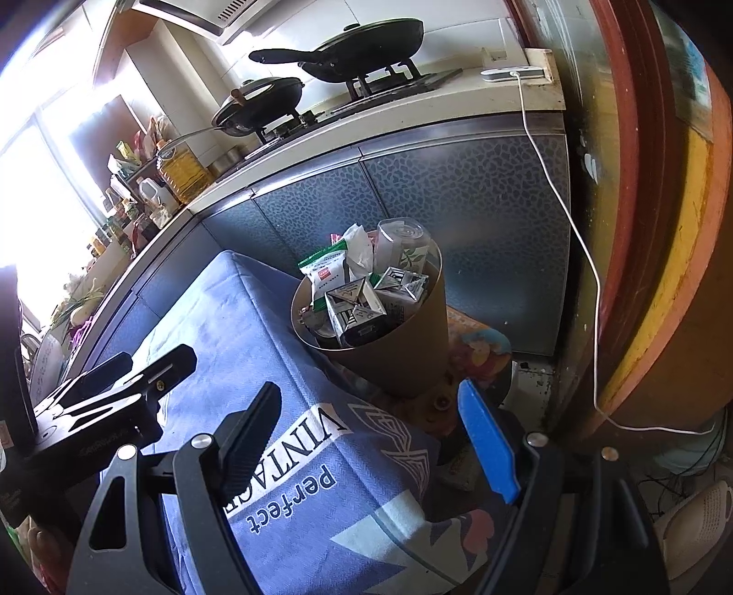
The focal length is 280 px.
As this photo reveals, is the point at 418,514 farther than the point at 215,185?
No

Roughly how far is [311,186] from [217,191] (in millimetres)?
345

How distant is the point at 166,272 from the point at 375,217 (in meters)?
0.775

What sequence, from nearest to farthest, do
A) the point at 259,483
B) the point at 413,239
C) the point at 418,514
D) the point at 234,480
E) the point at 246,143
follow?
the point at 234,480 → the point at 418,514 → the point at 259,483 → the point at 413,239 → the point at 246,143

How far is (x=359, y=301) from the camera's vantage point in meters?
0.256

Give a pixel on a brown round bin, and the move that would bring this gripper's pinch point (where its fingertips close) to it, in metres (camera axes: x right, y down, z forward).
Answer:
(403,347), offset (0.037, 0.002, 0.177)

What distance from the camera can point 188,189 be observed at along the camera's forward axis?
967mm

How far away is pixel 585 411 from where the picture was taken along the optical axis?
0.312 m

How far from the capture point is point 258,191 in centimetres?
65.3

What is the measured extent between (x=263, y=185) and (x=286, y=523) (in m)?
0.700

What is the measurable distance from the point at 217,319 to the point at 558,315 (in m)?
0.683

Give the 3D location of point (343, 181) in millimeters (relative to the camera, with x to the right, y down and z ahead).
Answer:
(-51, -267, 526)

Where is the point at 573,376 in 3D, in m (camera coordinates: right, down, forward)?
(0.326, 0.103, 0.354)

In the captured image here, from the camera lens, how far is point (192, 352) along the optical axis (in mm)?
142

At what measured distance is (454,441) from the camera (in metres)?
0.415

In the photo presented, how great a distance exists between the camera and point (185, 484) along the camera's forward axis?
0.053m

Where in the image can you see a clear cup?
[398, 238]

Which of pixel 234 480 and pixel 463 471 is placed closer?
pixel 234 480

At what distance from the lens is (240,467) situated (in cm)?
7.4
